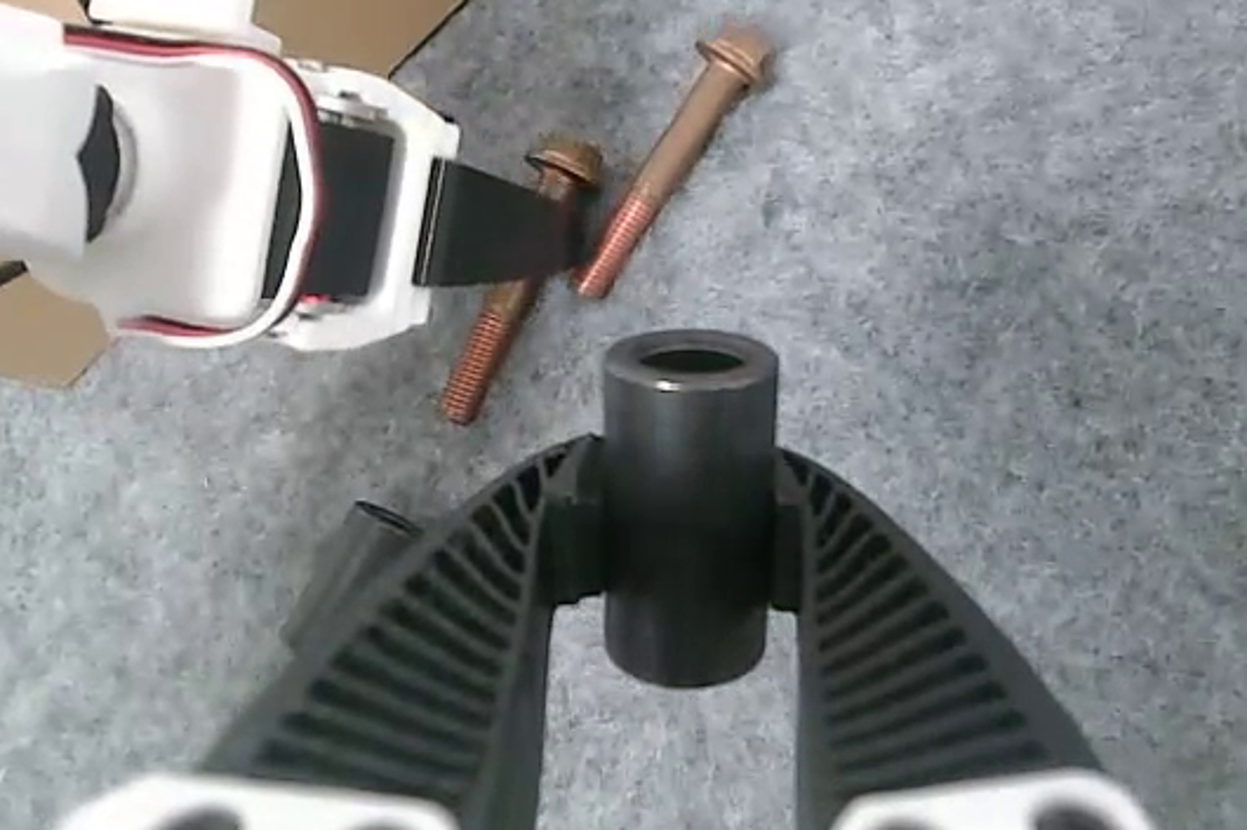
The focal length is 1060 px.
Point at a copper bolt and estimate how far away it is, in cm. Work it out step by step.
Location: (739, 52)
Edge pixels: (608, 293), (747, 28)
Size in pixels = √((747 - 608)² + (293 - 28)²) = 299 px
Physical size ≈ 7.4 cm
Depth = focal length × physical size / size in pixels = 1060 × 7.4 / 299 = 26.2 cm
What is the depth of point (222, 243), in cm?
16.5
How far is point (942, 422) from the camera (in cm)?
22.4
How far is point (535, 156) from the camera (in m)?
0.258
